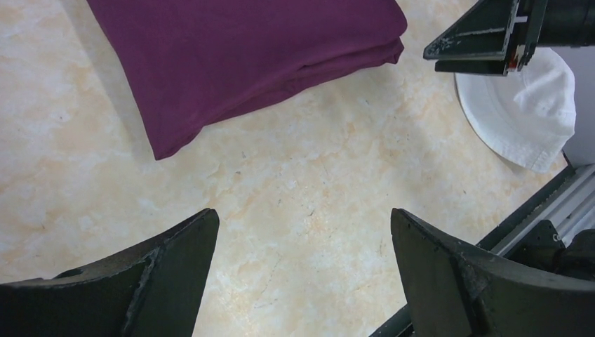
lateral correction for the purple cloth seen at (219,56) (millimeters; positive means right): -98
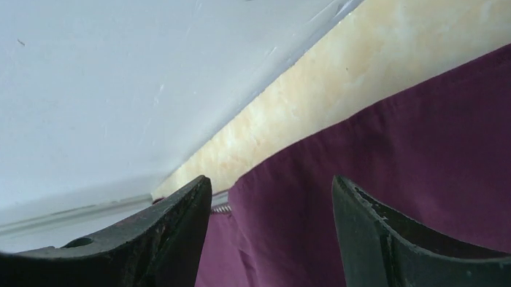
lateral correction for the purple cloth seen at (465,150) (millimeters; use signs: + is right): +83
